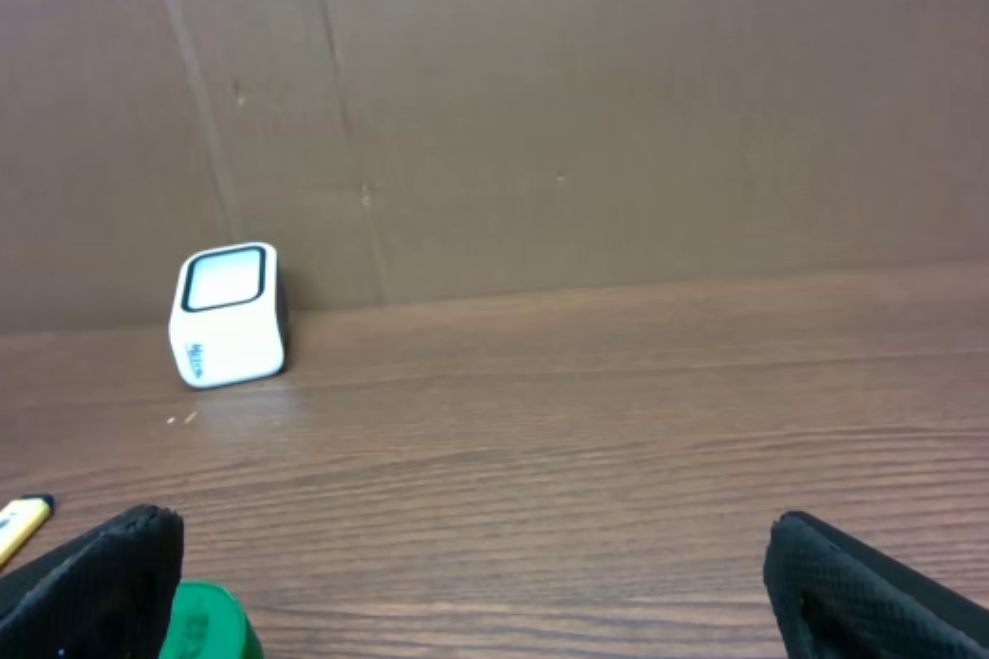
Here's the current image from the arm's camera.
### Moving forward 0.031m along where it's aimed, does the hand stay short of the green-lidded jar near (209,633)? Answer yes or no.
Yes.

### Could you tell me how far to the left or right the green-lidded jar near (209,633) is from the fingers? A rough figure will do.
Left by 0.09m.

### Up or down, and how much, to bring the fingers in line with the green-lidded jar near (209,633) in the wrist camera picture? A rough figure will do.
Down by 0.11m.

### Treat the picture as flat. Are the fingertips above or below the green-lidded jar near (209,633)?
Above.

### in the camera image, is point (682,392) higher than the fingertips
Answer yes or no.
Yes.

